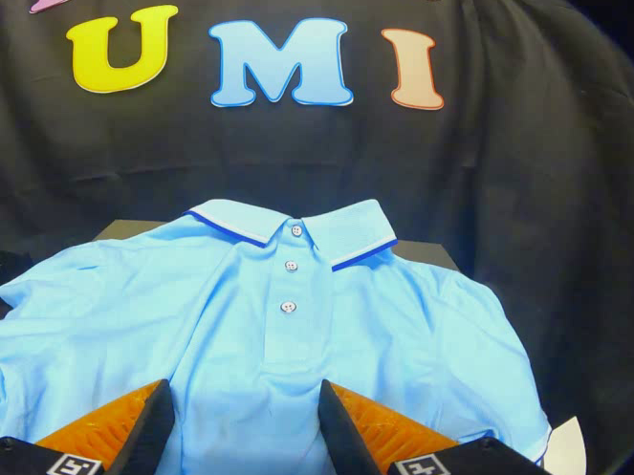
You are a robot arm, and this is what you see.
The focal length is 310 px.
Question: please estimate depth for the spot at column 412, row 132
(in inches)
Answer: 32.5 inches.

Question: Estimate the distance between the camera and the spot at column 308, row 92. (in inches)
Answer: 28.6 inches.

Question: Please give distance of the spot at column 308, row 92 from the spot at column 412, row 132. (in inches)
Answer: 12.4 inches.

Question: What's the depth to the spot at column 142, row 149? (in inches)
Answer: 27.9 inches.

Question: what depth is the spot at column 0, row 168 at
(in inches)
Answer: 20.3 inches.

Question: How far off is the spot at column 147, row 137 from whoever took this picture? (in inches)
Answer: 27.5 inches.

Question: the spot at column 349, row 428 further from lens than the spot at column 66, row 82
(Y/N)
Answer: N.

